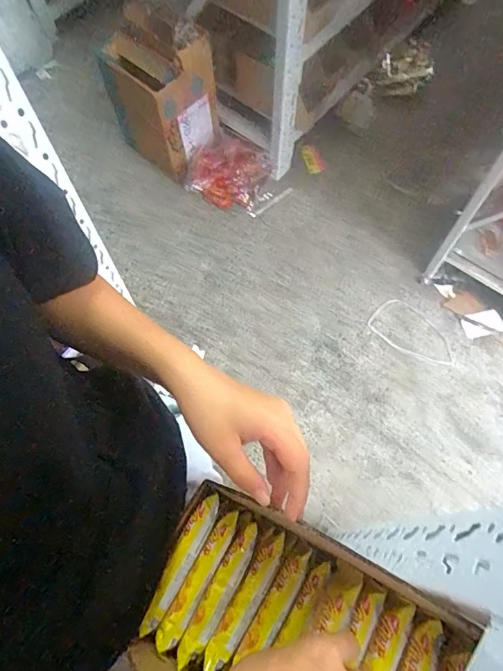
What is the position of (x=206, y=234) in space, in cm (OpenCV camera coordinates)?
(-15.9, -35.3, 158.4)

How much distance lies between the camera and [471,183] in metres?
1.36

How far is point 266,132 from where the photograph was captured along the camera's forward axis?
153.4 cm

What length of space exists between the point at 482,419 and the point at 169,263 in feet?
3.60

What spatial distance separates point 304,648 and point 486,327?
1.33 metres

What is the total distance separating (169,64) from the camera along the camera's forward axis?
136.1cm

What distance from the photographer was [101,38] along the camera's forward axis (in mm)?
1519

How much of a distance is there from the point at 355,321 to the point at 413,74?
1047 mm

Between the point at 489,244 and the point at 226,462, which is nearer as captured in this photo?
the point at 226,462

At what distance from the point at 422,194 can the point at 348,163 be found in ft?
1.07

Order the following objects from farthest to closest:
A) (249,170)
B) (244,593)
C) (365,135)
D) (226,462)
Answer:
1. (365,135)
2. (249,170)
3. (244,593)
4. (226,462)

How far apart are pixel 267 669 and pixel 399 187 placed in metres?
1.61

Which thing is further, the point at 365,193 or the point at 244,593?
the point at 365,193

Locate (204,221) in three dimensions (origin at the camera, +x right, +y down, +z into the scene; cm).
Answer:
(-16.8, -40.3, 160.2)

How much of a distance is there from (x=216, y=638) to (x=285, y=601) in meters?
0.07

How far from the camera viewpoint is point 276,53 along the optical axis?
1316mm

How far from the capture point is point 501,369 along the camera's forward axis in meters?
1.37

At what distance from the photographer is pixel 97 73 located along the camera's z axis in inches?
69.85

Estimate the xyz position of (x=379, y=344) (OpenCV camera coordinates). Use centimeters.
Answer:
(39.8, 2.7, 140.8)

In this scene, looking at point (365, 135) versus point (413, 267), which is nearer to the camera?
point (413, 267)

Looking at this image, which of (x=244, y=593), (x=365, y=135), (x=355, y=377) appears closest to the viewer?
(x=244, y=593)

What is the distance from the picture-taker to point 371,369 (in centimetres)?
137.8

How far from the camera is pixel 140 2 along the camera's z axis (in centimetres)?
142.6
